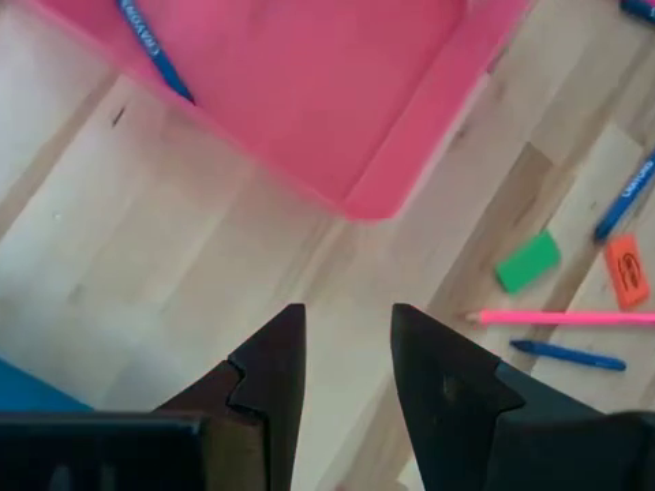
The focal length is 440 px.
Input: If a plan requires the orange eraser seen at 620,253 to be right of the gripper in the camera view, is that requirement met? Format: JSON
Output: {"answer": "yes"}
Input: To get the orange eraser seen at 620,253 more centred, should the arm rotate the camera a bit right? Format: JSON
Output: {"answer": "yes"}
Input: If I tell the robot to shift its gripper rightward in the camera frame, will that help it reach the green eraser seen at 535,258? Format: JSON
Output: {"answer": "yes"}
